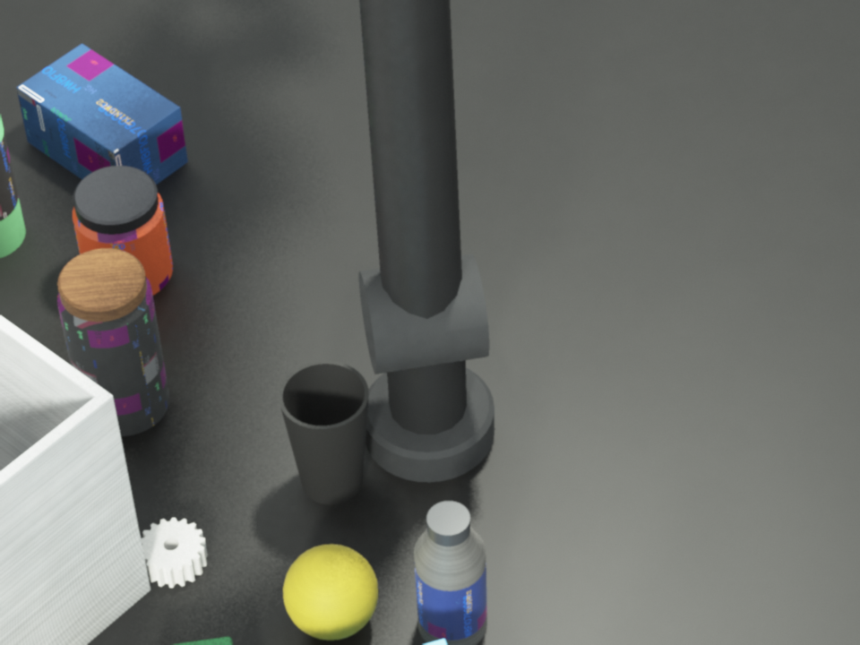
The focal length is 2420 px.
Please report the distance between the lens and the ball at (331, 592).
A. 171 cm
B. 40 cm
C. 355 cm
D. 83 cm
Answer: A
Give me the depth of the gear at (174, 552).
A. 62 cm
B. 126 cm
C. 179 cm
D. 88 cm
Answer: C
depth from camera for the jar at (115, 334)
A. 45 cm
B. 113 cm
C. 180 cm
D. 71 cm
Answer: C
